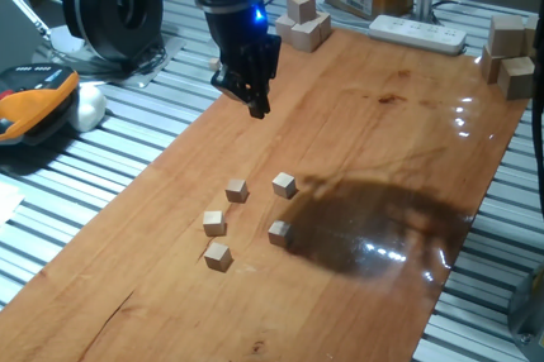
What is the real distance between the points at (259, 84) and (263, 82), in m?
0.006
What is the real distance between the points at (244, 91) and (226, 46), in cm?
6.8
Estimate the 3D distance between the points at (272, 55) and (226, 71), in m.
0.089
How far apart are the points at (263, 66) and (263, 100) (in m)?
0.053
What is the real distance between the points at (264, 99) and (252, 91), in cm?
3.0
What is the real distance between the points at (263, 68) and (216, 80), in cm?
7.3
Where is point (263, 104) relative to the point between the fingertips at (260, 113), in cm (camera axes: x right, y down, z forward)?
0.6, -0.9, -2.0
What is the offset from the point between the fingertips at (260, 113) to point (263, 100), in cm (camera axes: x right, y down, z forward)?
0.6, -1.4, -2.0
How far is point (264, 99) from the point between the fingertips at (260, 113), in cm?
2.7
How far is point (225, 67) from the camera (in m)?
0.742
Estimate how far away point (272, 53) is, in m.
0.802
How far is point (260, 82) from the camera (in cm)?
80.0
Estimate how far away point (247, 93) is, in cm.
78.0
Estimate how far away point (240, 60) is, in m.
0.747
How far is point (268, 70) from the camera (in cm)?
80.8
